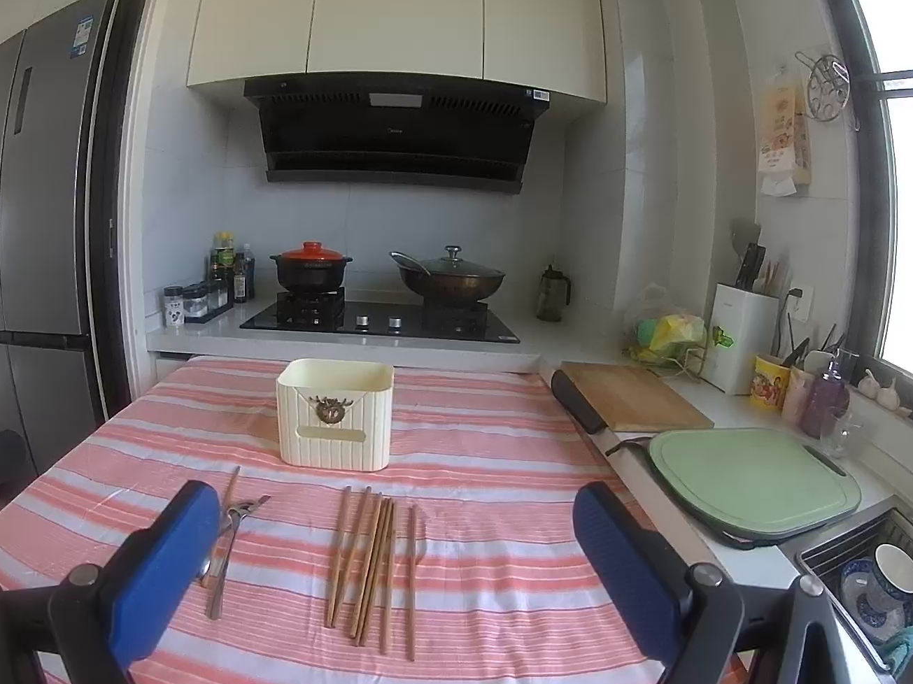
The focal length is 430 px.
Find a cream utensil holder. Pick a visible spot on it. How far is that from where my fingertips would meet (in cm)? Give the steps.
Where the fingertips would meet: at (398, 474), depth ≈ 12.9 cm
Cream utensil holder: at (333, 407), depth ≈ 57.8 cm
Forward = object depth − fingertip depth = 57.8 − 12.9 = 44.9 cm
Right of the fingertips ≈ -8.4 cm
Down from the fingertips ≈ 3.4 cm
Straight-line distance = √(forward² + right² + down²) = √(44.9² + (-8.4)² + 3.4²) = 45.8 cm
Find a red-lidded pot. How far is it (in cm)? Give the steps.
Location: (310, 268)
Opposite edges: (277, 267), (345, 267)
Size in the image = 345 − 277 = 68 px
Physical size ≈ 20.6 cm
Distance = focal length × physical size ÷ size in the image = 430 × 20.6 ÷ 68 = 130.3 cm
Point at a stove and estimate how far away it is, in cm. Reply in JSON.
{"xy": [325, 312], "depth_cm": 126.1}
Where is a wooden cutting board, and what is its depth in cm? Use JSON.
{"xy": [629, 397], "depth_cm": 71.6}
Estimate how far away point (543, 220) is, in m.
1.49
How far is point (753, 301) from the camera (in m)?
0.73
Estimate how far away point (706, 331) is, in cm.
88.9
